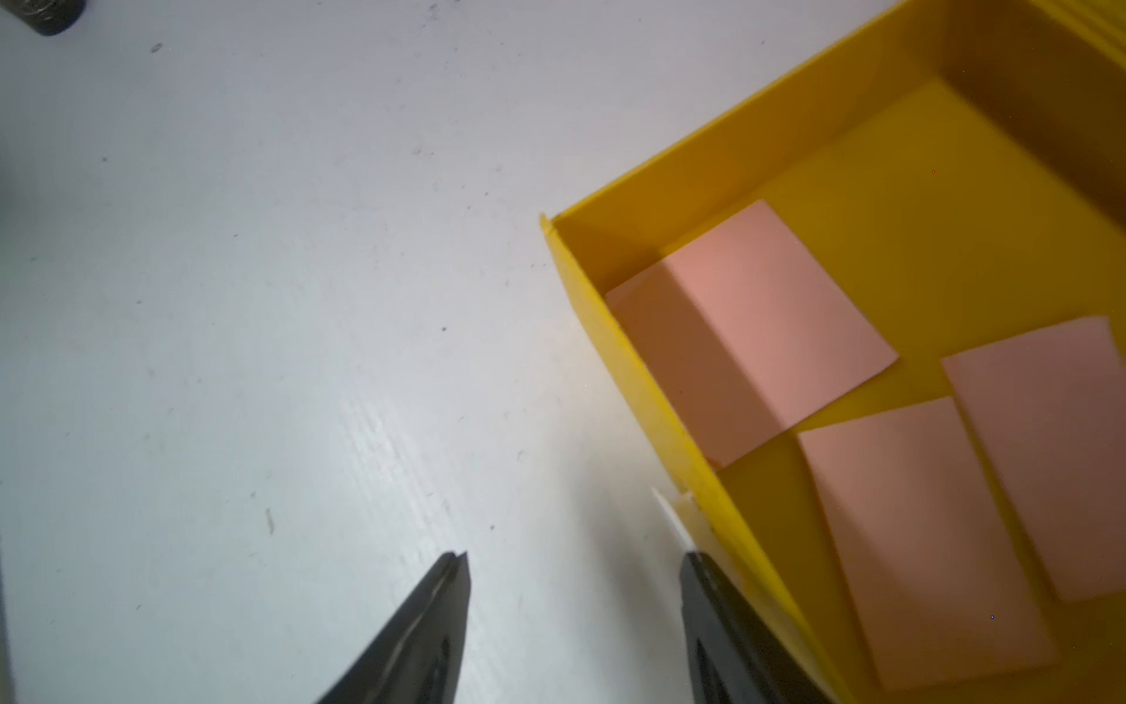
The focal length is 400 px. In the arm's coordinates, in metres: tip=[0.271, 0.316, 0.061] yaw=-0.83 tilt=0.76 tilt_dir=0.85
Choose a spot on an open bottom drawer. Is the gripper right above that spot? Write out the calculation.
Open bottom drawer: at (901, 195)
Going straight down, the gripper lands at: (582, 541)
Gap right in the image ~ 0.131 m
Gap up in the image ~ 0.125 m
Image right, in the arm's axes = (cos(yaw), sin(yaw)) = (cos(-0.83), sin(-0.83)) = (0.675, -0.738)
Image up, in the arm's axes = (-sin(yaw), cos(yaw)) = (0.738, 0.675)
Move = gap right * image right + gap up * image up = 0.131 * (0.675, -0.738) + 0.125 * (0.738, 0.675) = (0.181, -0.012) m
Target = tip + move = (0.271, 0.316) + (0.181, -0.012) = (0.452, 0.304) m
Length of the move = sqrt(0.181**2 + (-0.012)**2) = 0.181 m
Lined up (within 0.02 m)? 0.181 >= 0.02, so no
